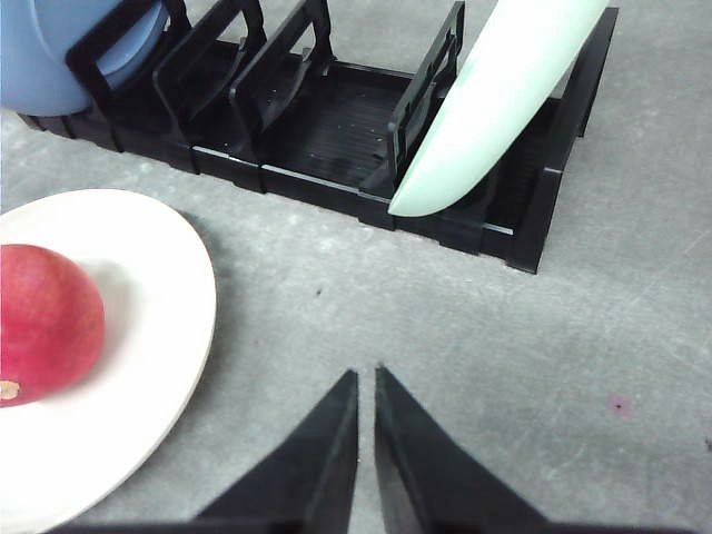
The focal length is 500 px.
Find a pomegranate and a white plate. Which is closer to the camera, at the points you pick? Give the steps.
Pomegranate: at (50, 299), depth ≈ 23.0 cm
White plate: at (72, 444), depth ≈ 25.4 cm
Compare the depths: 23.0 < 25.4
Closer: pomegranate
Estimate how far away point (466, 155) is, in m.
0.176
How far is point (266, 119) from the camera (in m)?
0.316
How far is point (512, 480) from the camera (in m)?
0.219
